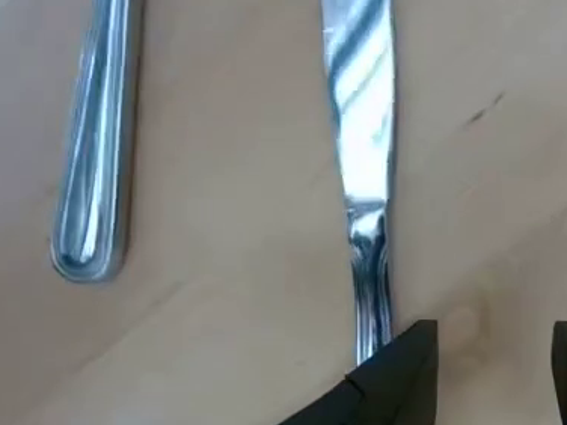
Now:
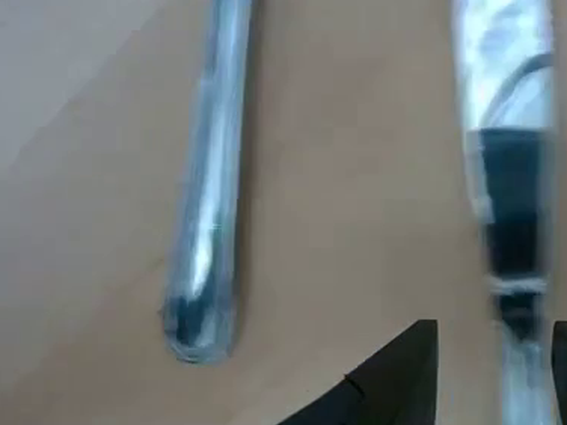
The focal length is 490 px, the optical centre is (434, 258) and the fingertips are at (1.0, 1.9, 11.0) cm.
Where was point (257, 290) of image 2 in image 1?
[142, 223]
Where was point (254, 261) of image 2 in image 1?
[139, 197]
